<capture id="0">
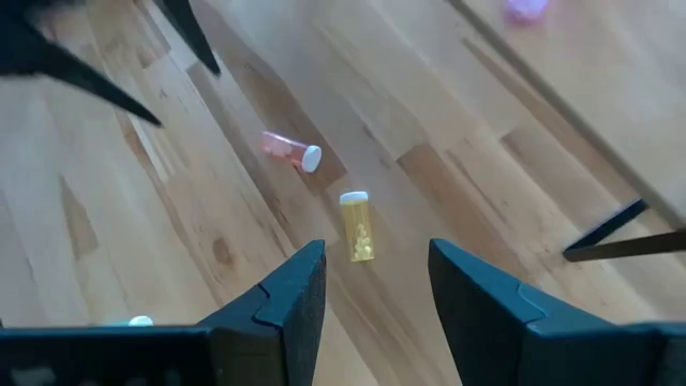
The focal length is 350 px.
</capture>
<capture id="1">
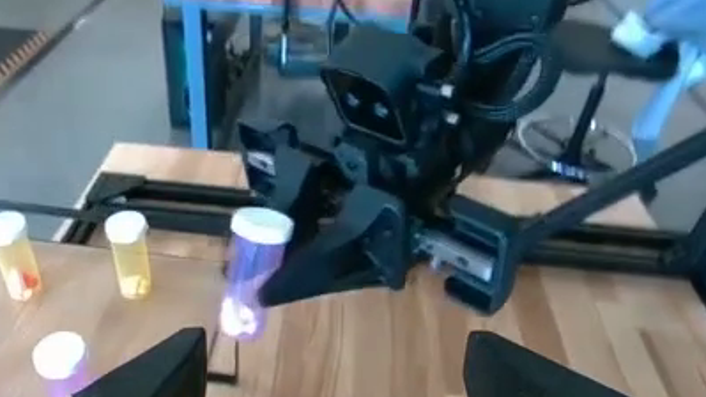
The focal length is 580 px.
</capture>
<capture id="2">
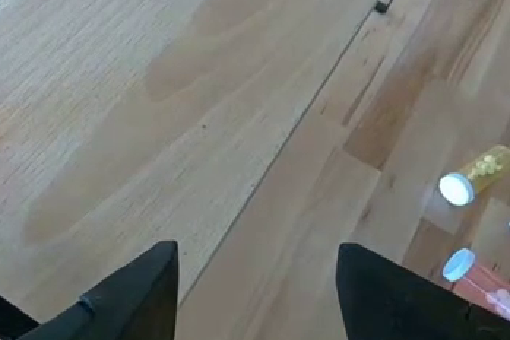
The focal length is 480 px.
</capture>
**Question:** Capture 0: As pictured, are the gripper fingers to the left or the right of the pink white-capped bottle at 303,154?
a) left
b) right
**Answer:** b

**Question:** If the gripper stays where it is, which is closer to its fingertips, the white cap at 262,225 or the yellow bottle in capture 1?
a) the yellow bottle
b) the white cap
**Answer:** b

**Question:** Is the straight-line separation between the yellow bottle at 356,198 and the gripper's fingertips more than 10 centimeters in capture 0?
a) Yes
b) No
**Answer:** a

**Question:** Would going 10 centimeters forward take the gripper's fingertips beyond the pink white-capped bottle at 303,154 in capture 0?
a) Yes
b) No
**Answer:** b

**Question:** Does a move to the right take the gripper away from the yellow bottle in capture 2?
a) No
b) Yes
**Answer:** a

